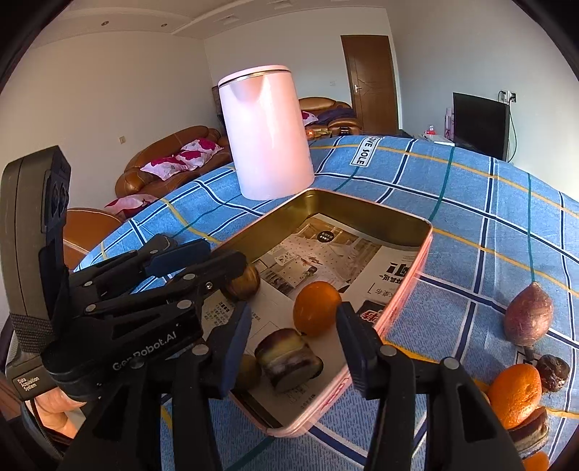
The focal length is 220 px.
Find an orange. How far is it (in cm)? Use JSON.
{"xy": [318, 300], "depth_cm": 14.8}
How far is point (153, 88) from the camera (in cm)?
208.8
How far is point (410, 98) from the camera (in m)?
2.60
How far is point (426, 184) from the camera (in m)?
0.28
